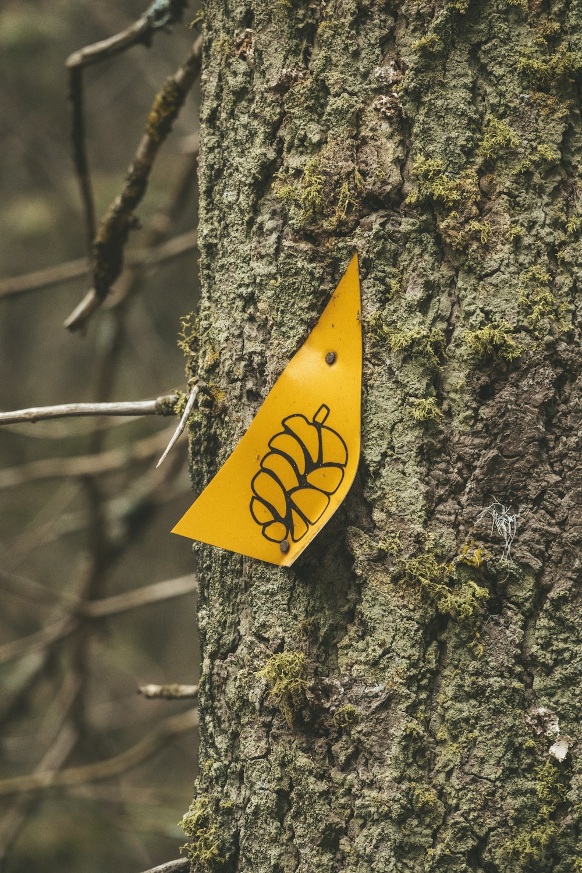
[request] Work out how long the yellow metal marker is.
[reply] ~13.5 centimeters
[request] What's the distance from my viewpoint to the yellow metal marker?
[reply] ~35.3 centimeters
